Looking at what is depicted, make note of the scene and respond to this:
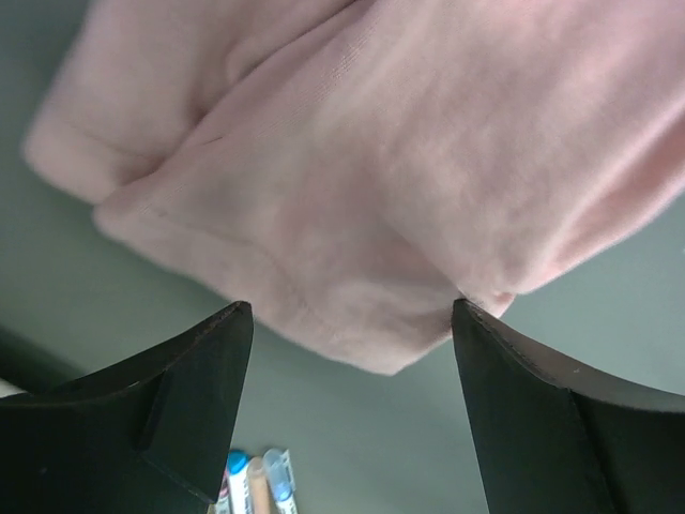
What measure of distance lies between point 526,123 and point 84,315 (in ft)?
0.640

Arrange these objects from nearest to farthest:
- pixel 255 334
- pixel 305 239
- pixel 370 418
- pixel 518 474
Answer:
1. pixel 518 474
2. pixel 305 239
3. pixel 255 334
4. pixel 370 418

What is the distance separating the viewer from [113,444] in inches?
2.57

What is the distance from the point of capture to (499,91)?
0.116 meters

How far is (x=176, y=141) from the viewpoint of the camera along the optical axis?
0.451ft

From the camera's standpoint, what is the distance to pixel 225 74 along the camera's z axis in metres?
0.126

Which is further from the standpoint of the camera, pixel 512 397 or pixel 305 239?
pixel 305 239

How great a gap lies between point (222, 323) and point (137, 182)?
0.189ft

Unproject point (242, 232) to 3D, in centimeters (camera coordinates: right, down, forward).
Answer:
(-3.7, -0.9, 14.6)

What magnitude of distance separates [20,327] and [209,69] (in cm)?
15.9

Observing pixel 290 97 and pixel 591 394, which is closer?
pixel 591 394

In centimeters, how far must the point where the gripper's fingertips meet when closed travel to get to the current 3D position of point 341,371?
6.4

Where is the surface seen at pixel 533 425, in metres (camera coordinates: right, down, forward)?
(0.037, 0.033, 0.082)

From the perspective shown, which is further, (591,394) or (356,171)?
(356,171)

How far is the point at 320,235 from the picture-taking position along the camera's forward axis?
144 mm

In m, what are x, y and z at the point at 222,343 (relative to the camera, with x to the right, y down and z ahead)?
(-0.035, 0.024, 0.117)

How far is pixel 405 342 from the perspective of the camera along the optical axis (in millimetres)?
161

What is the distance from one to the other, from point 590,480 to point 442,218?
81mm

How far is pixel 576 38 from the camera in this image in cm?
11.0

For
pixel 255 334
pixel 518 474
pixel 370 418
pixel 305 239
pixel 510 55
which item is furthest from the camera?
pixel 370 418

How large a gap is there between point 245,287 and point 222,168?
4.9 cm

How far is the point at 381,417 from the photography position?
22.3cm

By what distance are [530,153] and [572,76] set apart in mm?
23

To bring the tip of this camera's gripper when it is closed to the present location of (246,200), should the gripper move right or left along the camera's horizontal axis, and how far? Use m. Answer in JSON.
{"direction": "left", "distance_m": 0.034}

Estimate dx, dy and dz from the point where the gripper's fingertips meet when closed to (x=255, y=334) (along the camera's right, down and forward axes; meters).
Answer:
(-0.043, 0.016, 0.041)

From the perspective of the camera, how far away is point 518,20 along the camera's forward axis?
10.9 centimetres

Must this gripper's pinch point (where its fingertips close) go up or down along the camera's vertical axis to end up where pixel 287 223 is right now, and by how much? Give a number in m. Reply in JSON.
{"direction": "up", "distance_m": 0.031}
